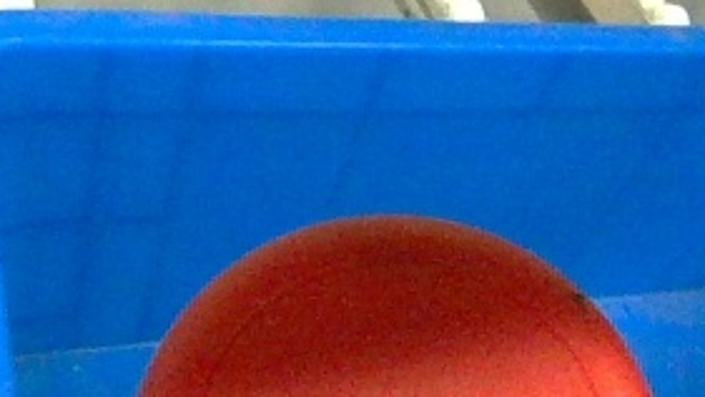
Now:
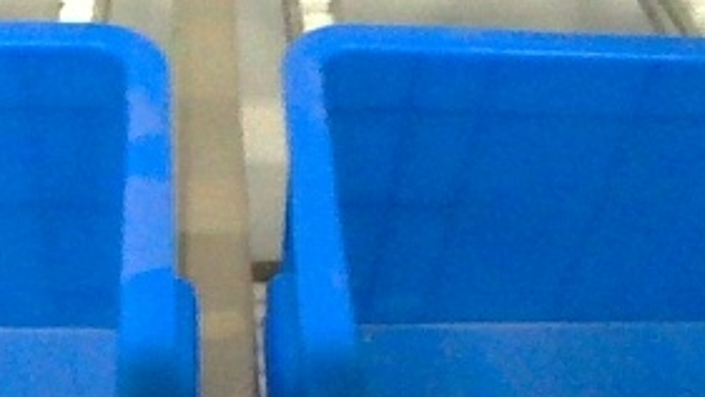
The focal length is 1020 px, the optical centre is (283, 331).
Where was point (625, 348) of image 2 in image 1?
hidden
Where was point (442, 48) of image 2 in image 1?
[133, 41]
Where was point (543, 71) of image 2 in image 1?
[256, 66]
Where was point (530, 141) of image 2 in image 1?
[247, 144]
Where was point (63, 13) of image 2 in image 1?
out of view
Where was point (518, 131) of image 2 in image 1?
[231, 134]
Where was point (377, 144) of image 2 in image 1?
[63, 155]
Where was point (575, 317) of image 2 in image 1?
hidden
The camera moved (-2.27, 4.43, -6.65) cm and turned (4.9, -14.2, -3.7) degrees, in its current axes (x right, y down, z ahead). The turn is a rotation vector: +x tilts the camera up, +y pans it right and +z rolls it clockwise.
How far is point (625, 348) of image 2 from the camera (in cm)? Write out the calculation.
Match in image 1: hidden, so can't triangulate
Depth: about 50.3 cm
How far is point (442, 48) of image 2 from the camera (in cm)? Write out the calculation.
Match in image 1: (133, 41)
Lens distortion: small
Corrected for the turn = (133, 41) rotated by (-4.9, 14.2, 3.7) degrees = (403, 134)
Disparity in y = 134 - 48 = 86 px
Pixels from centre = 134 - 331 = -197 px
Depth = (focal length * move down - pixels from centre * move ahead) / disparity = (1020 * 4.43 - (-197) * (-6.65)) / 86 = (4518.6 - 1310.05) / 86 = 3208.55 / 86 = 37.3 cm
